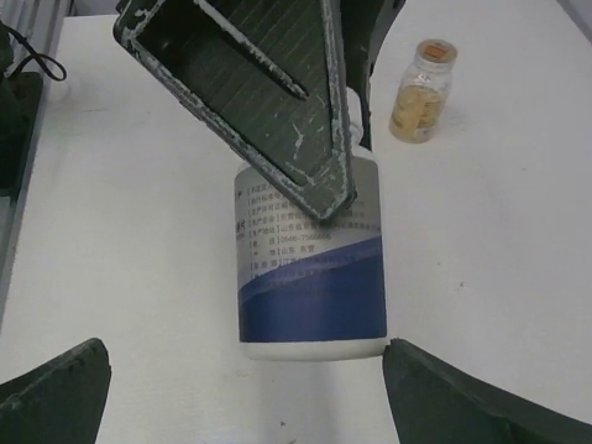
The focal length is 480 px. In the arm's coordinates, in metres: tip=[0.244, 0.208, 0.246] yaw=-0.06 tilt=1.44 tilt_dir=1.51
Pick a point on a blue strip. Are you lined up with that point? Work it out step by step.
Blue strip: pixel (336, 302)
Where the gripper would land if lowered vertically: (246, 349)
Offset right in the image ≈ 0.026 m
Offset up in the image ≈ 0.008 m
Image right, in the arm's axes = (cos(yaw), sin(yaw)) = (cos(-0.06), sin(-0.06)) = (0.998, -0.060)
Image up, in the arm's axes = (-sin(yaw), cos(yaw)) = (0.060, 0.998)
Move = offset right * image right + offset up * image up = 0.026 * (0.998, -0.060) + 0.008 * (0.060, 0.998) = (0.026, 0.006) m
Target = tip + move = (0.244, 0.208) + (0.026, 0.006) = (0.270, 0.214) m
Length of the move = sqrt(0.026^2 + 0.006^2) = 0.027 m
Lined up (within 0.02 m)? 0.027 >= 0.02, so no
